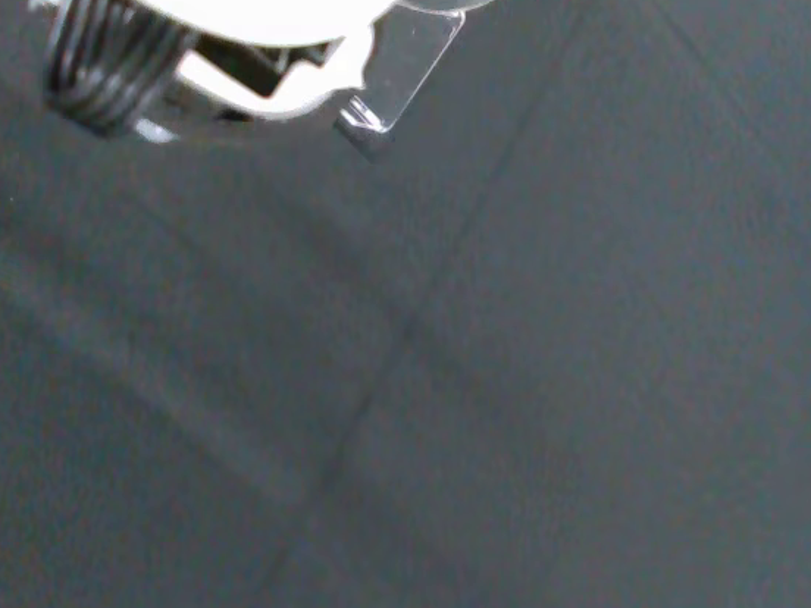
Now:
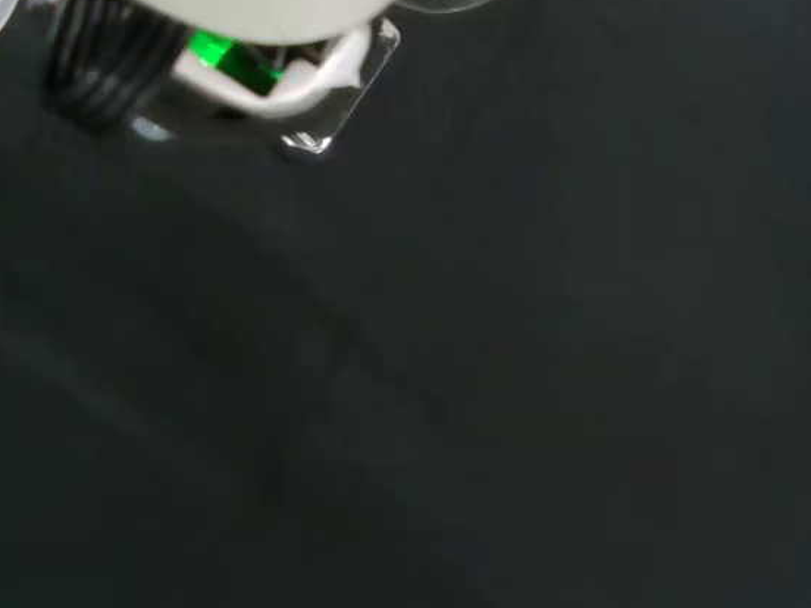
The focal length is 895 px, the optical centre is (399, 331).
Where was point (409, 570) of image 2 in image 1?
[479, 584]
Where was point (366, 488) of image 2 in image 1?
[433, 493]
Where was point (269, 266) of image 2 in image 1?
[331, 251]
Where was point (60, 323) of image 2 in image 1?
[115, 303]
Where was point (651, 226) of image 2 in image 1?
[713, 227]
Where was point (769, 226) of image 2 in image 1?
out of view
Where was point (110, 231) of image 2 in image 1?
[167, 206]
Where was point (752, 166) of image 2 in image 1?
[809, 170]
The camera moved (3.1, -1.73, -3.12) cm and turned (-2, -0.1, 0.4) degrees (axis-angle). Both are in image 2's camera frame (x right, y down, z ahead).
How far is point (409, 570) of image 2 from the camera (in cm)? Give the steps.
In image 1: (479, 584)
Lens distortion: small
Without the rotation = (479, 584) rotated by (2, 0.1, -0.4) degrees = (481, 550)
Shift in x = 481 - 409 = 72 px
Pixels from centre = 481 - 399 = 82 px
Depth = (focal length * move right - pixels from centre * move ahead) / shift = (895 * 3.1 - 82 * (-3.12)) / 72 = (2774.5 - (-255.84)) / 72 = 3030.34 / 72 = 42.1 cm
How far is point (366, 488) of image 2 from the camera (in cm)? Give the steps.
In image 1: (433, 493)
Lens distortion: small
Without the rotation = (433, 493) rotated by (2, 0.1, -0.4) degrees = (435, 461)
Shift in x = 435 - 366 = 69 px
Pixels from centre = 435 - 399 = 36 px
Depth = (focal length * move right - pixels from centre * move ahead) / shift = (895 * 3.1 - 36 * (-3.12)) / 69 = (2774.5 - (-112.32)) / 69 = 2886.82 / 69 = 41.8 cm
